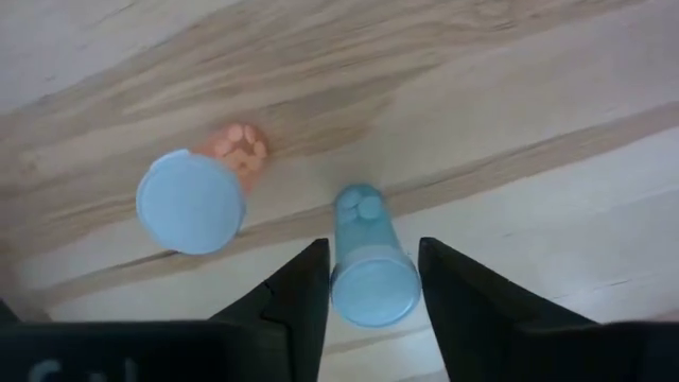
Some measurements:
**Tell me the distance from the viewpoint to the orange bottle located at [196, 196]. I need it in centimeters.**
I'd say 8.5 cm.

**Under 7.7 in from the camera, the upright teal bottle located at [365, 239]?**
Yes

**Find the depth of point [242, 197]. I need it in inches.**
The depth is 3.5 in.

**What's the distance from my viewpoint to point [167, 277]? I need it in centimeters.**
Looks like 16.5 cm.

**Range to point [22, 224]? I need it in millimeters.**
Approximately 152 mm.

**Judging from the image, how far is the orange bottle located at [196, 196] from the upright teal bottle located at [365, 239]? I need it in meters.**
Roughly 0.050 m.

